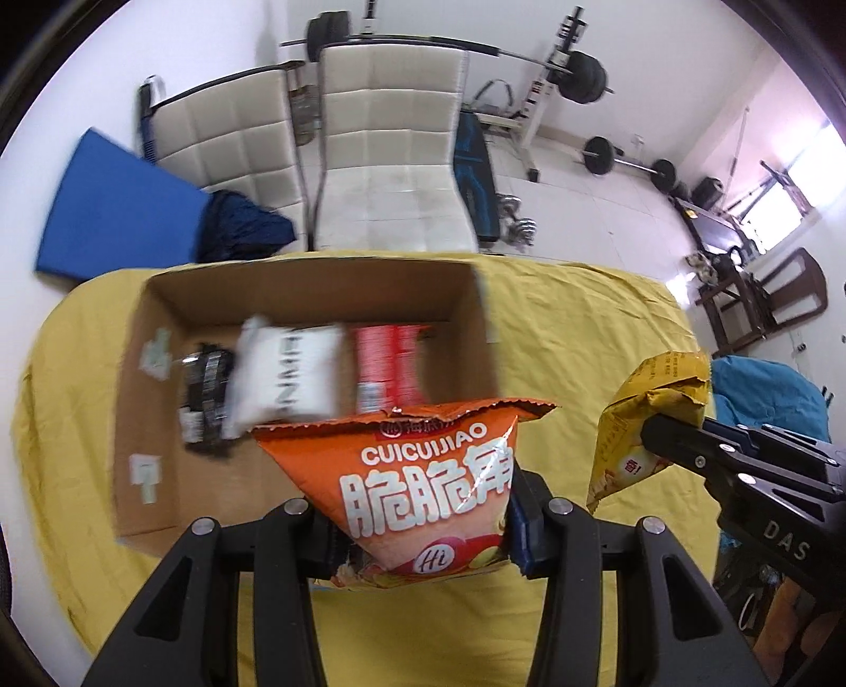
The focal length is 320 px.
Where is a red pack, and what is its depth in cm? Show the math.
Location: (391, 364)
Edges: (358, 370), (416, 368)
Apparent size = sqrt((416 - 358)^2 + (370 - 368)^2) = 58 px
Physical size ≈ 5.7 cm
Distance from the camera = focal length * physical size / apparent size = 320 * 5.7 / 58 = 31.4 cm
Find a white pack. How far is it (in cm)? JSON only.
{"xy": [285, 370], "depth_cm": 27.5}
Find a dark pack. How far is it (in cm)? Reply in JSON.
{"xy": [203, 391], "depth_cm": 27.3}
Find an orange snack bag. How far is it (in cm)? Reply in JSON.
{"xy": [423, 475], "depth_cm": 7.5}
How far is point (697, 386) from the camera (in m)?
0.105
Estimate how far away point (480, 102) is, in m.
1.499
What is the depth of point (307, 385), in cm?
28.0
